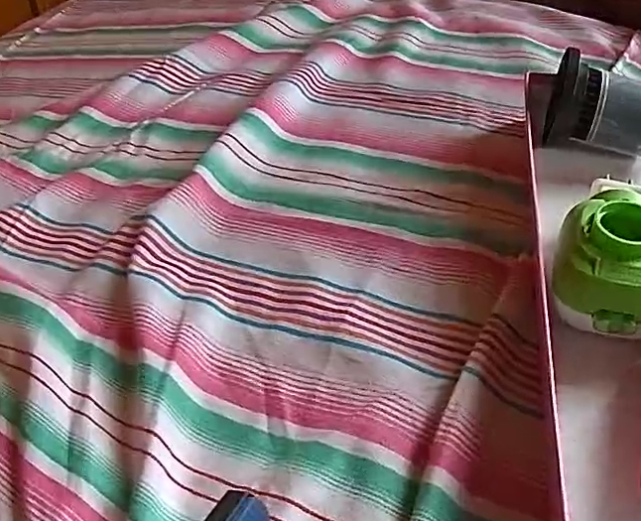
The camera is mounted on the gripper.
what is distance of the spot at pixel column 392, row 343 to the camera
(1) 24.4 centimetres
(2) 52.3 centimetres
1
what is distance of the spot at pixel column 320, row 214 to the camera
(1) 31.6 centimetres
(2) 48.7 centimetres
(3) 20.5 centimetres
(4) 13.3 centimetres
1
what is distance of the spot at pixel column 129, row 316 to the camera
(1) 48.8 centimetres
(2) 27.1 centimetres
2
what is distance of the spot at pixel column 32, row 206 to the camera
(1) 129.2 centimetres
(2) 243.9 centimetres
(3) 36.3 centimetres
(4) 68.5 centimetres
3
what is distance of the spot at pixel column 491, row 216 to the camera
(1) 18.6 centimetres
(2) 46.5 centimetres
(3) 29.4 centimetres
3
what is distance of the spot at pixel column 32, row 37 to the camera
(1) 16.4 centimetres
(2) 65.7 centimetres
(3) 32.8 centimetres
2
